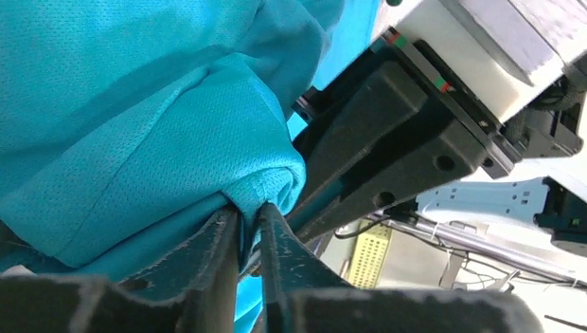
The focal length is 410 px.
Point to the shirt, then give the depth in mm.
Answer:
(256, 183), 129 mm

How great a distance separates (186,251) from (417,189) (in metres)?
0.115

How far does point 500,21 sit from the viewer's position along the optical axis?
0.400 ft

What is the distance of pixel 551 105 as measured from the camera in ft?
0.808

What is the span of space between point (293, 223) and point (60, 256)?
10.7cm

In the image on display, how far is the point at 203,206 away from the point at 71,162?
0.133ft

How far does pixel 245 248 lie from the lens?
13.5 centimetres

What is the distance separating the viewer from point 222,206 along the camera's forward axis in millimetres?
125

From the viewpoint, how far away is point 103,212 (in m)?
0.116

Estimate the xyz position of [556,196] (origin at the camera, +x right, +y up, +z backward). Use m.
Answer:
(0.290, -0.033, -0.468)

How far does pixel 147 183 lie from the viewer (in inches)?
4.66

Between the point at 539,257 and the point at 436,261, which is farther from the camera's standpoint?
the point at 436,261

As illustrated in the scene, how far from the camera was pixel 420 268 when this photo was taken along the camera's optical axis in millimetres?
1316

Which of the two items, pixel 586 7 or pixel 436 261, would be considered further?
pixel 436 261

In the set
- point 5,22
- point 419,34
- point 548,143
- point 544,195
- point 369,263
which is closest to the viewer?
point 5,22

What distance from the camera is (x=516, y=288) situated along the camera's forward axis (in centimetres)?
104.9

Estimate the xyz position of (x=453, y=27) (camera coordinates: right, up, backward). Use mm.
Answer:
(58, 50, -152)

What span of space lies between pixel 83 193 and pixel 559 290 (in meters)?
1.174
